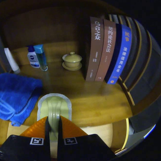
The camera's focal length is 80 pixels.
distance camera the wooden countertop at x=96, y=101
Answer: 245 mm
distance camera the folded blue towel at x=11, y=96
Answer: 149 mm
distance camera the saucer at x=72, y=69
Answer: 330 mm
